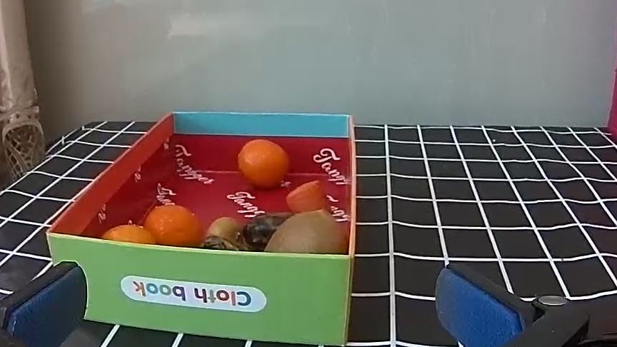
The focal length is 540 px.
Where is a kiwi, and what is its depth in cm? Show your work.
Position in the image: (308, 233)
Edge pixels: (275, 232), (345, 232)
Span in pixels = 345 - 275 = 70 px
Real span ~ 3.7 cm
Distance from the camera = focal length * real span / span in pixels = 540 * 3.7 / 70 = 28.5 cm
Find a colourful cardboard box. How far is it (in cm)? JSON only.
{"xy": [233, 295], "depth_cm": 26.7}
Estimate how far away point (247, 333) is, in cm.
27.6
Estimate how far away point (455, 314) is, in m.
0.122
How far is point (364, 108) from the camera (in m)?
0.670
